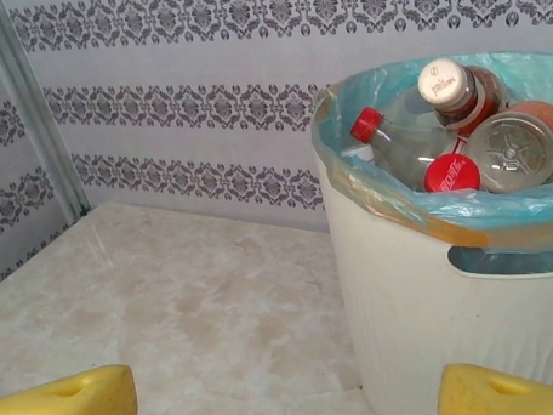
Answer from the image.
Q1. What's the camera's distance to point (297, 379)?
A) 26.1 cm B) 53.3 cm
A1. B) 53.3 cm

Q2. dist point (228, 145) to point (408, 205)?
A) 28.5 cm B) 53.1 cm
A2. B) 53.1 cm

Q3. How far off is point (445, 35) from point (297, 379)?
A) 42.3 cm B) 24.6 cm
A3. A) 42.3 cm

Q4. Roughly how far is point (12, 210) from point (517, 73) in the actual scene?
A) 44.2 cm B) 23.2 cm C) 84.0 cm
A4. C) 84.0 cm

